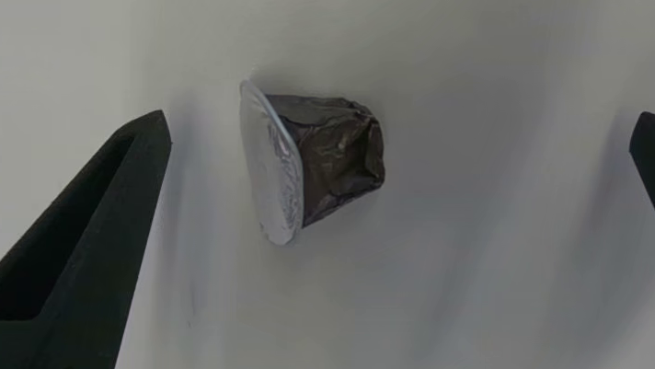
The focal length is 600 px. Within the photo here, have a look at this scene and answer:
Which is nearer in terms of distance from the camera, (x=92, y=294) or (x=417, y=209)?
(x=92, y=294)

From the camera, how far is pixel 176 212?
15.4 cm

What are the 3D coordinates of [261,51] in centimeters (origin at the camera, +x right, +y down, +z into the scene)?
(-1.4, -3.0, 13.1)

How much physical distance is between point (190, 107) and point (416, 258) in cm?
6.8

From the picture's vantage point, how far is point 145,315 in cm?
17.2

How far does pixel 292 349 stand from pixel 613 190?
9.8 cm

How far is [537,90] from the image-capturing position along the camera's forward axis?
0.425 feet

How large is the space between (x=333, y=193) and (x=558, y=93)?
55 millimetres

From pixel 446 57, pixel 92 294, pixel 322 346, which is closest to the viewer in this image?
pixel 92 294

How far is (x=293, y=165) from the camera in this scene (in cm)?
11.7

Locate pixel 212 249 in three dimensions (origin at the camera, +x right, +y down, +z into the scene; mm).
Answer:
(-30, 17, 159)

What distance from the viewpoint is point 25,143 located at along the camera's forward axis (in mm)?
148

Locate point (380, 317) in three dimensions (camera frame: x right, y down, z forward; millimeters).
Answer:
(15, 37, 166)

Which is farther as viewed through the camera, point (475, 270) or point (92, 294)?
point (475, 270)

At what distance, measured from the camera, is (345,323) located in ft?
0.55

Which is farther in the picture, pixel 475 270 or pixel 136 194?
pixel 475 270

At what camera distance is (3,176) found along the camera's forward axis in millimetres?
153

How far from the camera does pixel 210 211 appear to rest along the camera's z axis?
0.502ft

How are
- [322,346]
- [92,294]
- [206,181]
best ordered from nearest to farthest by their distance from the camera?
[92,294] < [206,181] < [322,346]

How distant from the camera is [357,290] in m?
0.16

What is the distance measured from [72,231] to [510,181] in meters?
0.10

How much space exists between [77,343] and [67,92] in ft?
0.26
